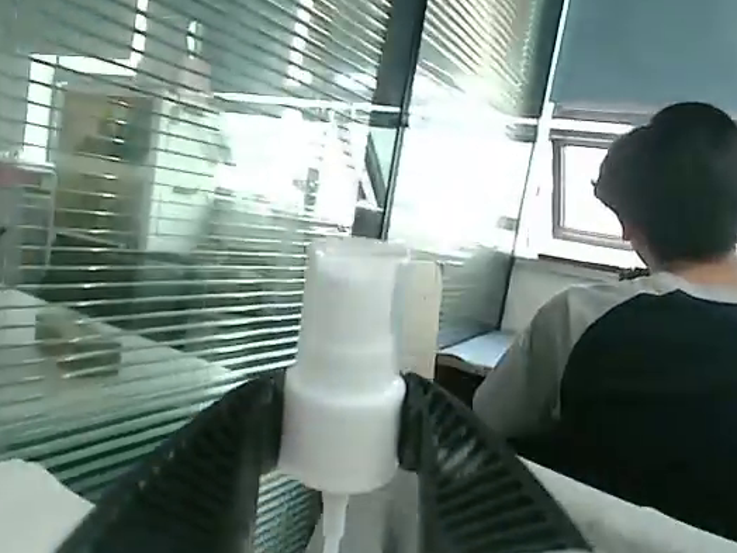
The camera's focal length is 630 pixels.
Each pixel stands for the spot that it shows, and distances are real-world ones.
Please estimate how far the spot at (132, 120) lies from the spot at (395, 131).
616 mm.
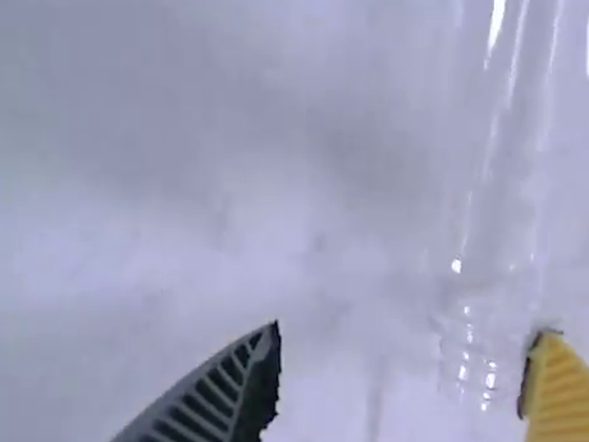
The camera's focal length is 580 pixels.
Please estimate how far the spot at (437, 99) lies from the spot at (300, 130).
38 mm.
